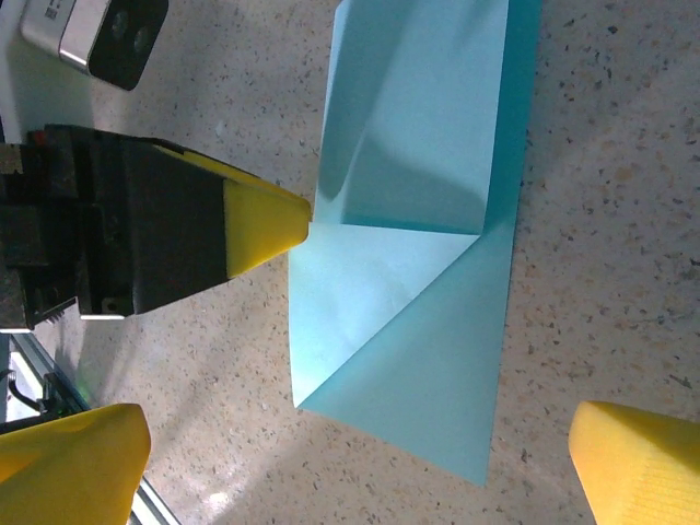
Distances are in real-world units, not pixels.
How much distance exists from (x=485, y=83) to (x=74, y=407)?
50.8 centimetres

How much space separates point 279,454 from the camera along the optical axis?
23.8 centimetres

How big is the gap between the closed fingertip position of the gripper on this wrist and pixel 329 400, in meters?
0.123

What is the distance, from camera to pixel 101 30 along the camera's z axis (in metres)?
0.147

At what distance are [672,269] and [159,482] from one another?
1.195ft

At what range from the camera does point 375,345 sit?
186 mm

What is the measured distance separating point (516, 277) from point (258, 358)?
0.157 metres

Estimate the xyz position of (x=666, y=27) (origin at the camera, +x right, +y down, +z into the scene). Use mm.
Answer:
(91, -69, 123)

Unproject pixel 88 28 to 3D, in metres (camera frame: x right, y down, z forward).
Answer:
(-0.090, -0.082, 0.145)

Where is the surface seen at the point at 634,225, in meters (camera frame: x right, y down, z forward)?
(0.086, -0.012, 0.128)

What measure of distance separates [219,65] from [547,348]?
25.5cm

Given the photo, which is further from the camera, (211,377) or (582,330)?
(211,377)

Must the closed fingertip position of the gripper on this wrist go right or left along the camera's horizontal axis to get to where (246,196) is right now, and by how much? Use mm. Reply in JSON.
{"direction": "left", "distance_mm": 37}

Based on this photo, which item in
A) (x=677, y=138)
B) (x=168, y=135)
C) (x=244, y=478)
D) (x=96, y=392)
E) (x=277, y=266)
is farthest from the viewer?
(x=96, y=392)

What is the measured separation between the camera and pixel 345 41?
19.7 centimetres

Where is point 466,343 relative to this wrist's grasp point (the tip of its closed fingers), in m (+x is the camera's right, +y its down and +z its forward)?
(0.043, -0.005, 0.071)

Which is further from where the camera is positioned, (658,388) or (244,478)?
(244,478)

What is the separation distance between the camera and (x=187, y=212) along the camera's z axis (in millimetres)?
142

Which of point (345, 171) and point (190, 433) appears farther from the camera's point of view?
point (190, 433)

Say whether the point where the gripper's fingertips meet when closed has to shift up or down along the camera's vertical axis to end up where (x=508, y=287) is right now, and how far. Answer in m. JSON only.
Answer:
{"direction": "up", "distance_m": 0.027}

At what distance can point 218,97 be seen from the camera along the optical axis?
27.5 centimetres

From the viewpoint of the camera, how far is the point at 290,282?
0.746 feet

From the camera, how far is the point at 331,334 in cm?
20.8

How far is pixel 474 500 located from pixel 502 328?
6.8 centimetres

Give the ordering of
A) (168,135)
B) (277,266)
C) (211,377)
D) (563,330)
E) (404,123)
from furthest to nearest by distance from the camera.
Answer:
1. (168,135)
2. (211,377)
3. (277,266)
4. (404,123)
5. (563,330)

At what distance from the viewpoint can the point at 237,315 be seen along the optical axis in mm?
262

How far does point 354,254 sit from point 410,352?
0.051 m
